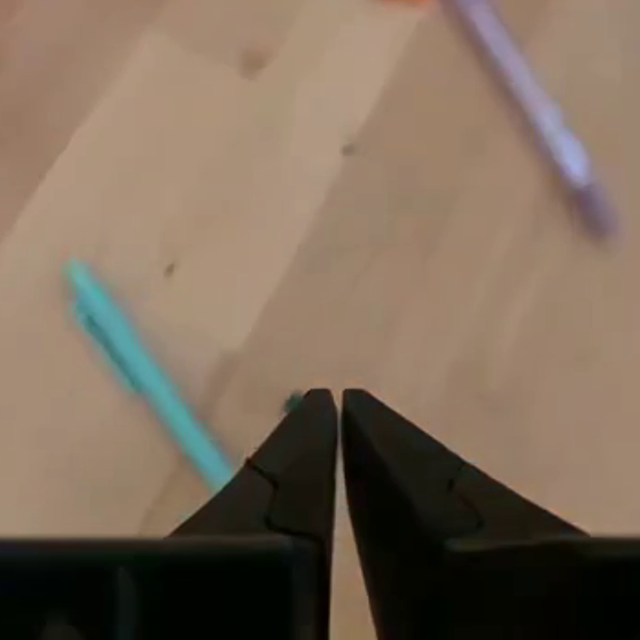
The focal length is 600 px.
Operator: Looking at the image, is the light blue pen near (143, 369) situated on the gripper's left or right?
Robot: Left, no doubt.
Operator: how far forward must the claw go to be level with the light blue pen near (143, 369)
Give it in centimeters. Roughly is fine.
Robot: Close to 9 cm.
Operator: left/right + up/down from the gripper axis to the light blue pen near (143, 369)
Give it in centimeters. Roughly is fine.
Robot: Shift 6 cm left and 3 cm down.
